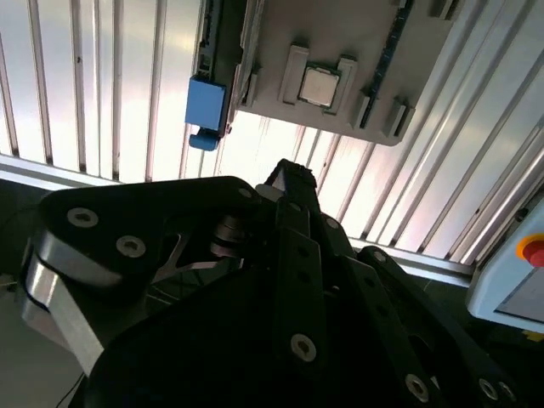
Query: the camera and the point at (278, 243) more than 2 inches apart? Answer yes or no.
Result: Yes
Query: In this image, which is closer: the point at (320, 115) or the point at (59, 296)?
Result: point at (59, 296)
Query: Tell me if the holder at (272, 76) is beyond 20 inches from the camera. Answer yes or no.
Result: No
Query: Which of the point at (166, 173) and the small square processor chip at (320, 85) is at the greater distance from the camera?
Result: point at (166, 173)
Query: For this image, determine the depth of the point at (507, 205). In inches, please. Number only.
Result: 15.8
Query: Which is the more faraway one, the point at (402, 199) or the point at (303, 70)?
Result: point at (402, 199)
